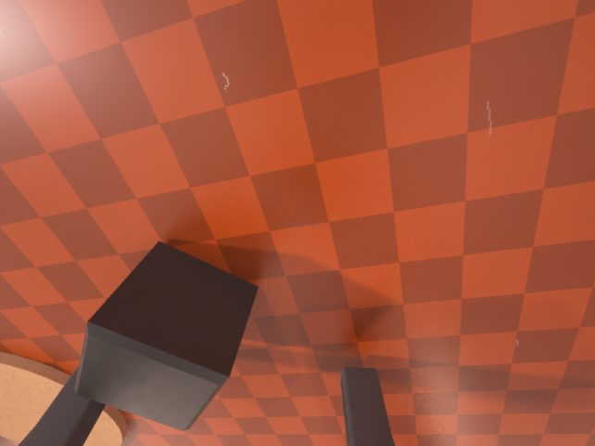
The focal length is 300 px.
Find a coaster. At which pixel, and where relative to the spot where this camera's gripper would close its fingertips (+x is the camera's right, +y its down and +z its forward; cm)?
(9, 394), offset (-10.4, 2.8, 3.8)

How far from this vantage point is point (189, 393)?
0.063 meters

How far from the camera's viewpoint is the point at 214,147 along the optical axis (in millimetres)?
64

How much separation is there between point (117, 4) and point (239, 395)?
0.411 feet

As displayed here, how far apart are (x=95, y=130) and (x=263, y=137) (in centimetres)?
3.7

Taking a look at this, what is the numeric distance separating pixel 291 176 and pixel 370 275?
34 mm

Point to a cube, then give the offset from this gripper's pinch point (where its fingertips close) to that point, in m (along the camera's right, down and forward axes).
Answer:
(165, 338), offset (-0.006, -0.023, -0.033)

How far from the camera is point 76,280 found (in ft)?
0.302

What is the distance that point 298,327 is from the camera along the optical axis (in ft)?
0.301

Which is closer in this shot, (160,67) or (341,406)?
(160,67)

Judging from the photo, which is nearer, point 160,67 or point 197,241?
point 160,67

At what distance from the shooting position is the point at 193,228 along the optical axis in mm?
76

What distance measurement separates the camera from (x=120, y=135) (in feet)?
0.213

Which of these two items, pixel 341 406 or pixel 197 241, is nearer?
pixel 197 241

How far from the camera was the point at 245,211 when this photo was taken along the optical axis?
0.072 m

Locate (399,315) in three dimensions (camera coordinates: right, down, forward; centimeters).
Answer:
(2.9, 2.7, 8.4)

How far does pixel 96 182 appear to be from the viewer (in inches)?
2.84

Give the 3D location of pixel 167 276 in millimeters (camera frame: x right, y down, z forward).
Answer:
(-31, 13, 71)
